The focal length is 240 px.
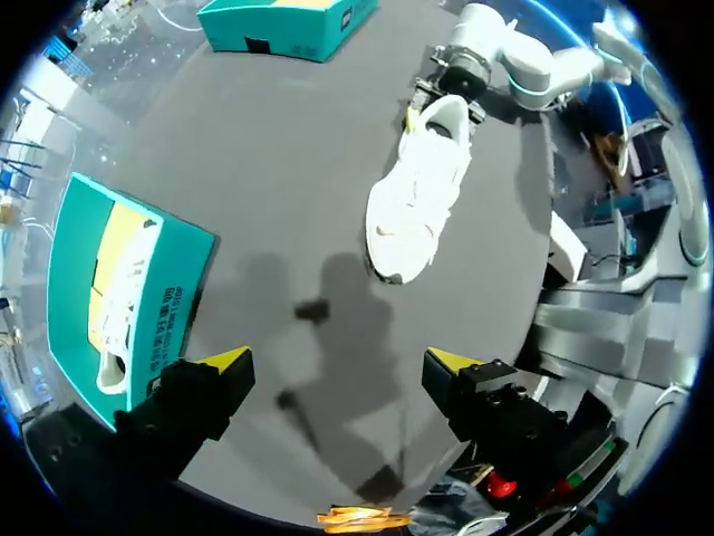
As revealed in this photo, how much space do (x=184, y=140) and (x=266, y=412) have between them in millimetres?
510

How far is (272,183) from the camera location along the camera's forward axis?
335 millimetres

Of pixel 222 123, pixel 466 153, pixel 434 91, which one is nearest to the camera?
pixel 466 153

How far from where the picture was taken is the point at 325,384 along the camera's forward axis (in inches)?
13.31

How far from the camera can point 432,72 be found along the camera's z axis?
37.3cm

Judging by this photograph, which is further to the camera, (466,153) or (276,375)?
(276,375)

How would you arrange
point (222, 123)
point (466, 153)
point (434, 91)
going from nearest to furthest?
1. point (466, 153)
2. point (434, 91)
3. point (222, 123)

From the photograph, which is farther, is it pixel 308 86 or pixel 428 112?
pixel 308 86

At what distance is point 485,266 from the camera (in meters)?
0.372

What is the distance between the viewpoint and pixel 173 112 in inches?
12.27

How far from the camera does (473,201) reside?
0.372 meters

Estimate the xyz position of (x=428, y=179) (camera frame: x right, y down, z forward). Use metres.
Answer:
(0.101, -0.107, 0.267)

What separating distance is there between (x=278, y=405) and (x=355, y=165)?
409 millimetres

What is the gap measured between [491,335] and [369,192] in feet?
1.117

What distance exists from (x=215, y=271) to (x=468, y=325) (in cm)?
42.5

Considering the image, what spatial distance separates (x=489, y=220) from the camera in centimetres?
37.5

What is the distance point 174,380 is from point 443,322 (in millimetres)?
376

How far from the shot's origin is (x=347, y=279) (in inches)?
13.59

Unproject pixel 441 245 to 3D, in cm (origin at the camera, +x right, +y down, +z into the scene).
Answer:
(15.2, -3.4, 36.3)

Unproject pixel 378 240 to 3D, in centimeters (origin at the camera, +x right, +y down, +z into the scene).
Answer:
(4.0, -3.2, 30.1)

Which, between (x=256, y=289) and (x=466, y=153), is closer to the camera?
(x=466, y=153)

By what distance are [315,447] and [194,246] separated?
0.390 meters

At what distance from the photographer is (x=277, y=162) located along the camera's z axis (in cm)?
33.7
